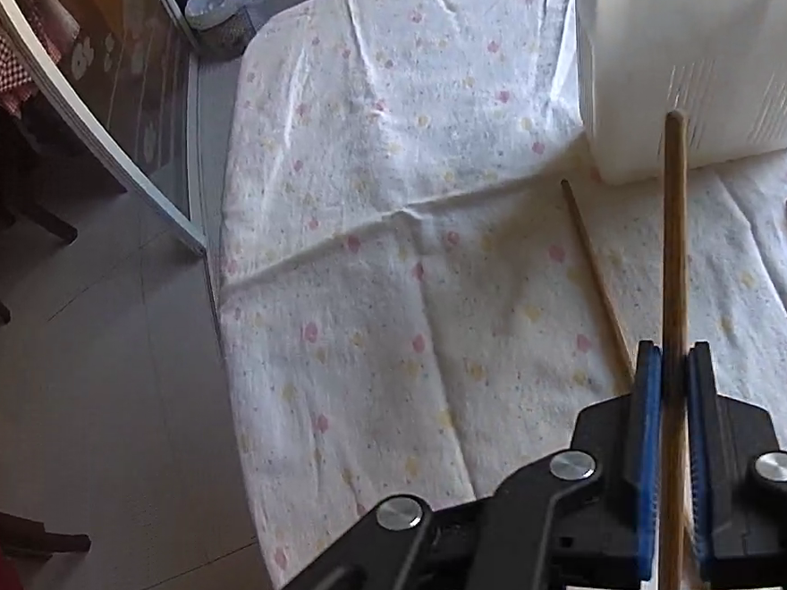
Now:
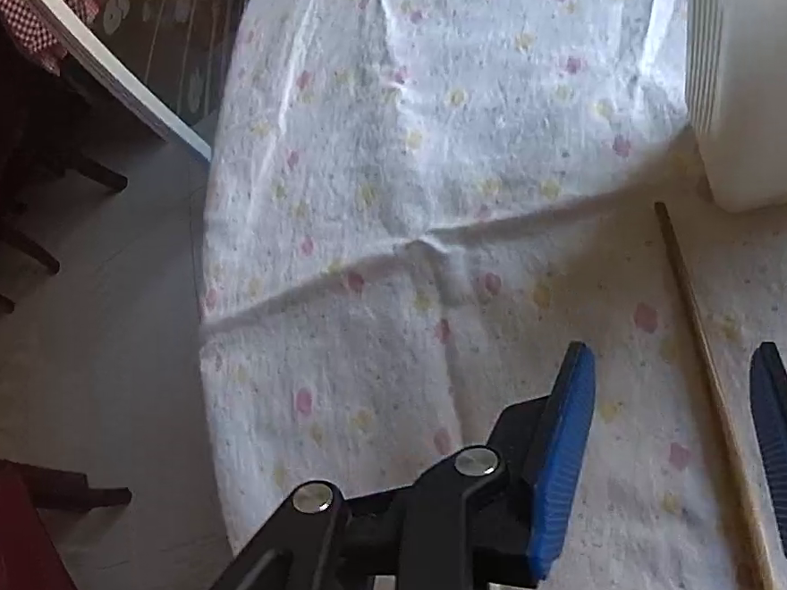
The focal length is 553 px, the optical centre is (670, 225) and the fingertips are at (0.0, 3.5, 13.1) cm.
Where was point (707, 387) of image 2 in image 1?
[601, 296]
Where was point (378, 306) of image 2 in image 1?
[370, 258]
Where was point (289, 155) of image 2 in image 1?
[294, 162]
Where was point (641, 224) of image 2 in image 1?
[552, 195]
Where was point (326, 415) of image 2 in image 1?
[329, 340]
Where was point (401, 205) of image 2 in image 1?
[385, 191]
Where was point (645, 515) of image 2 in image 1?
[562, 386]
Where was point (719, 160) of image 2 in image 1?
[600, 154]
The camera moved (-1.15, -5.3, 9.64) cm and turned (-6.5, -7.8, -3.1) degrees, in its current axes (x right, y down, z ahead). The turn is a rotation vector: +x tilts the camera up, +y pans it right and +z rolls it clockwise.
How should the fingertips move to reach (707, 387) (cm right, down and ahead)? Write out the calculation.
Same point in image 1: (601, 296)
Lens distortion: small
With the camera's turn undone = (601, 296) rotated by (6.5, 7.8, 3.1) degrees = (675, 231)
Disparity in y = 231 - 387 = -156 px
Pixels from centre = 231 - 225 = 6 px
Depth = (focal length · move down - pixels from centre · move ahead) / disparity = (553 · (-5.3) - 6 · 9.64) / (-156) = (-2930.9 - 57.84) / (-156) = -2988.74 / (-156) = 19.2 cm
Right of the camera ≈ 1.3 cm
Down from the camera ≈ 5.8 cm
From the fingertips = (right, down, depth) - fingertips = (1.3, 5.8, 19.2) - (0.0, 3.5, 13.1) = (1.3, 2.3, 6.1) cm
Would closing now pinch that exact spot? no
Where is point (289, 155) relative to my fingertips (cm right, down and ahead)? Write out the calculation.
Same point in image 1: (294, 162)
Lens distortion: too large to triangulate
Depth ≈ 21.9 cm
Right of the camera ≈ -18.4 cm
Down from the camera ≈ -3.4 cm
From the fingertips = (right, down, depth) - fingertips = (-18.4, -3.4, 21.9) - (0.0, 3.5, 13.1) = (-18.4, -6.9, 8.8) cm
Would closing now pinch that exact spot? no
